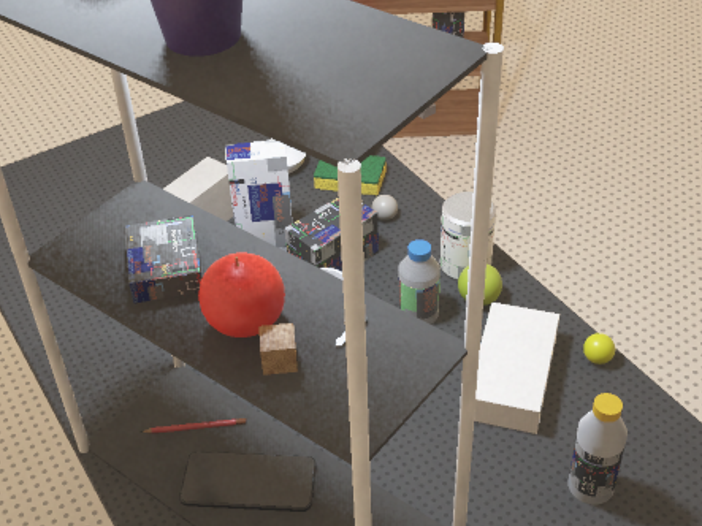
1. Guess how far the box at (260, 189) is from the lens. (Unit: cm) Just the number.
145
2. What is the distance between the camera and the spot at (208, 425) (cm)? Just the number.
128
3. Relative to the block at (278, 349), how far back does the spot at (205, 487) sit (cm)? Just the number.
30
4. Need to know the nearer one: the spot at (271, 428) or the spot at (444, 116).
spot at (271, 428)
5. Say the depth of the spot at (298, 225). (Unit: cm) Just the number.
146
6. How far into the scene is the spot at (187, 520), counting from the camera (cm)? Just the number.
119
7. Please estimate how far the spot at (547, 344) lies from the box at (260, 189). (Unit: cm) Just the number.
45
